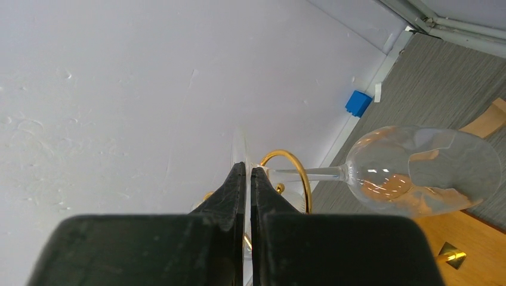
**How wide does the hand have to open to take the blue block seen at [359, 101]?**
Probably around 3.6 centimeters.

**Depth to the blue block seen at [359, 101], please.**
Maybe 49.1 centimeters.

